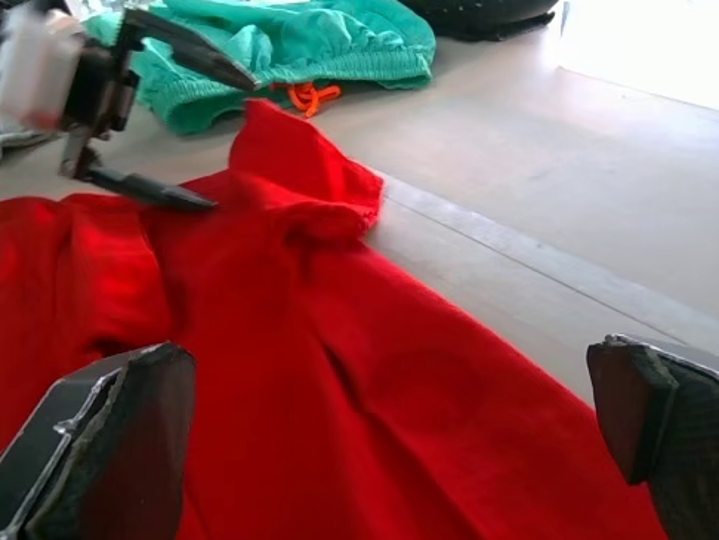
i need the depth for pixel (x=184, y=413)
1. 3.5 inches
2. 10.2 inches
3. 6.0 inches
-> 1
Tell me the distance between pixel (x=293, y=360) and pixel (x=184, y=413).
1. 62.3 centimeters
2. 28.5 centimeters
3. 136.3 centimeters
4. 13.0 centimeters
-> 4
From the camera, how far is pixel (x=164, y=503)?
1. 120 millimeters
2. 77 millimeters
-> 2
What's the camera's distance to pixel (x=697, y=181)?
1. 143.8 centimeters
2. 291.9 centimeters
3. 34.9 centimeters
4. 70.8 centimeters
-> 3
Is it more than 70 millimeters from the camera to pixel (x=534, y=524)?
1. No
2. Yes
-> 2
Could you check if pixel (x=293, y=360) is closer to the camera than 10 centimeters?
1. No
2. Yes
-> 1
